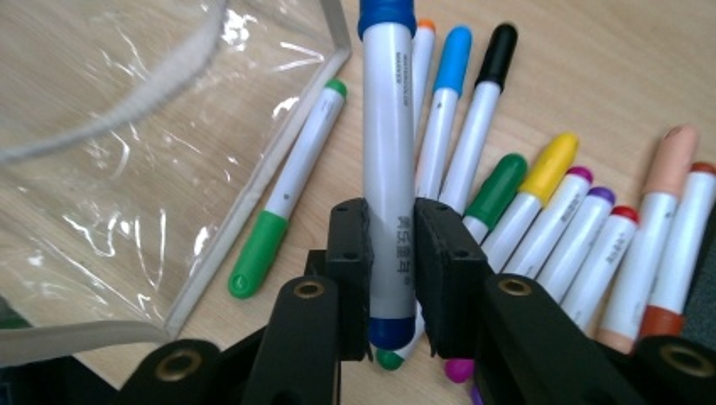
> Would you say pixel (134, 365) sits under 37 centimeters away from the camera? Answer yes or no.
yes
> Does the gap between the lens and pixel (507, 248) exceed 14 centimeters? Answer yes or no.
yes
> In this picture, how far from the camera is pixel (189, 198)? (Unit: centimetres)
21.6
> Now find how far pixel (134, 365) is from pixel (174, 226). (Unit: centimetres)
7.7
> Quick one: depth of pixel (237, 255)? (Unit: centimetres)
20.7
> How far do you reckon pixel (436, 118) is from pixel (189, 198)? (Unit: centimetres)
15.1
